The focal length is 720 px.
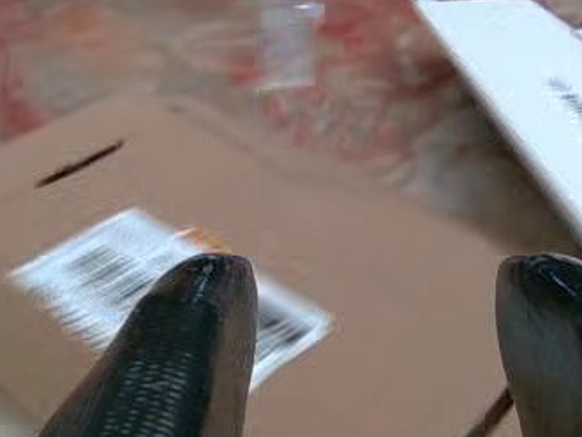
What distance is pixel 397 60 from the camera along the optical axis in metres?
0.398

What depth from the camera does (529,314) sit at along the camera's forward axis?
89mm

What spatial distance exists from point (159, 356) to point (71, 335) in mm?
165

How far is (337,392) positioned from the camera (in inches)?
7.62

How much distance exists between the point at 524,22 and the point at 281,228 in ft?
0.561

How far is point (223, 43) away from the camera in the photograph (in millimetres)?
439

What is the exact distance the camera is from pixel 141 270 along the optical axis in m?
0.242

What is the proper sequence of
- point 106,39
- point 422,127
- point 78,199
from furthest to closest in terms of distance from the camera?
point 106,39
point 422,127
point 78,199

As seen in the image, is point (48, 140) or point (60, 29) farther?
point (60, 29)

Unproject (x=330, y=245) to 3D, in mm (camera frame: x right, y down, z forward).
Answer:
(14, 10, 247)

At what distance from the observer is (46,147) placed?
0.313m

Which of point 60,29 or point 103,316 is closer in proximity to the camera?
point 103,316

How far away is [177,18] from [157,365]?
0.445 metres

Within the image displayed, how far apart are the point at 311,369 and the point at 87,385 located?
0.138 metres

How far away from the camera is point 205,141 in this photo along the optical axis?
0.310 m

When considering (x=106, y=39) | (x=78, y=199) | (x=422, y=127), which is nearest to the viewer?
(x=78, y=199)

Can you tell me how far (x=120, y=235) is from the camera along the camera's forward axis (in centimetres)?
26.0

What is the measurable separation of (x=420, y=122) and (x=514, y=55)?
0.054 meters

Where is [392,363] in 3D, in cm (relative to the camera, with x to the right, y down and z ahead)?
(2.9, 4.1, 20.1)

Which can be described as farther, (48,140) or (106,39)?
(106,39)

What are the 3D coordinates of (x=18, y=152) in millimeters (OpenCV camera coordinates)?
(-116, -28, 311)

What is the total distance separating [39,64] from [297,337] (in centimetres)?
29.8

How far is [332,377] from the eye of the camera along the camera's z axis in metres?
0.198
